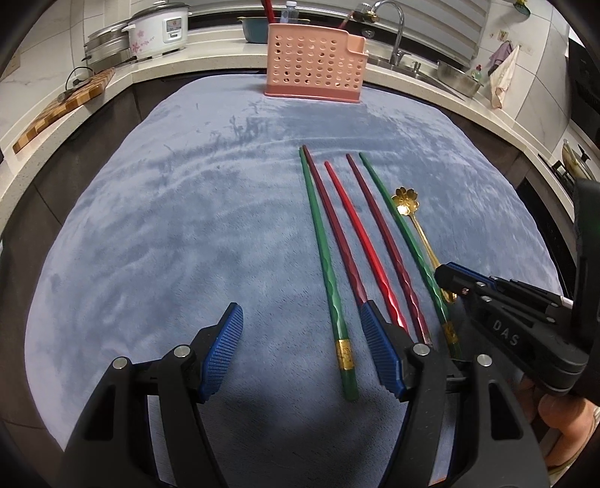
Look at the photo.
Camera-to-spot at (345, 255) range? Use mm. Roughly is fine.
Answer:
About 168 mm.
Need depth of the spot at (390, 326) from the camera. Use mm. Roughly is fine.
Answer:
About 91 mm.
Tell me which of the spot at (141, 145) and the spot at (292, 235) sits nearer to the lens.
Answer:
The spot at (292, 235).
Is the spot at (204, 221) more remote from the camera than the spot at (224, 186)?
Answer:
No.
